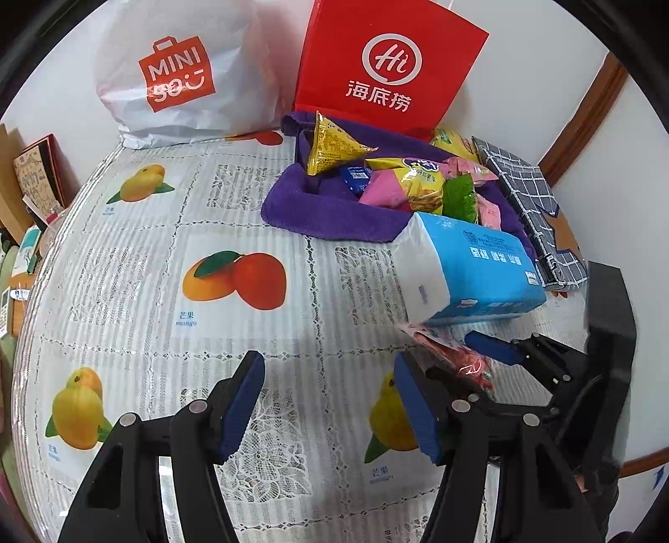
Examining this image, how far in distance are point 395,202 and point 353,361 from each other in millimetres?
150

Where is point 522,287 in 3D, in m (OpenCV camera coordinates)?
(0.177, -0.003, 0.189)

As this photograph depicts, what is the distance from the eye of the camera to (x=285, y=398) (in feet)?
0.507

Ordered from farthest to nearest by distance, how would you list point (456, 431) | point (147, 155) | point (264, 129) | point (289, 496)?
1. point (264, 129)
2. point (147, 155)
3. point (289, 496)
4. point (456, 431)

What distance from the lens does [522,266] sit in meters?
0.201

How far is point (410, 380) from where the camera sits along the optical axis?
93 mm

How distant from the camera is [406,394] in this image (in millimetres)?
96

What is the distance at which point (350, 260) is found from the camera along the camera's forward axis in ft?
0.736

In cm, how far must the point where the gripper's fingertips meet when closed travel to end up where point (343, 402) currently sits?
5.2

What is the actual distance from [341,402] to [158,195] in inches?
10.22

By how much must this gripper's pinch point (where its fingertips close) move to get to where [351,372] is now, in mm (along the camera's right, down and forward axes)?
(15, 23, 44)

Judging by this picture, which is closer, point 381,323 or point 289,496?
point 289,496

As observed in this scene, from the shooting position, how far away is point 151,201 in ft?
0.674

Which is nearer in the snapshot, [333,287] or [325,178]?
[333,287]

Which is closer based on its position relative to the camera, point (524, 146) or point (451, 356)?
point (451, 356)

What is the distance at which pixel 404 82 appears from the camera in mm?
261

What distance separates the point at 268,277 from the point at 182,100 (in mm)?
255

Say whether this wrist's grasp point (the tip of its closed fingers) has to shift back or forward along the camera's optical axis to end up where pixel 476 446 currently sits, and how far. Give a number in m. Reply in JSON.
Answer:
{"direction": "back", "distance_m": 0.077}

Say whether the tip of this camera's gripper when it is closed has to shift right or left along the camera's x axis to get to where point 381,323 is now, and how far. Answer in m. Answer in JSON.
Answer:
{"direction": "right", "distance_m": 0.041}

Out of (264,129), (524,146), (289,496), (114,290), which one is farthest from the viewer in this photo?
(524,146)

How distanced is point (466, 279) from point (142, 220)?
28.6 cm

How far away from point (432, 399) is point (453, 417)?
11 millimetres

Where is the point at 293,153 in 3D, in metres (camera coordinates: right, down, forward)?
(-0.048, -0.178, 0.297)

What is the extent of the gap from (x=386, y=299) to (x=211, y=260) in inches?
5.83

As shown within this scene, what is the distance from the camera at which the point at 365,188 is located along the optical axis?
24.3cm

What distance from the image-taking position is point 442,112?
0.976 feet

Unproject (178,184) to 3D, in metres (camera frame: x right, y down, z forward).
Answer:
(-0.162, -0.113, 0.224)
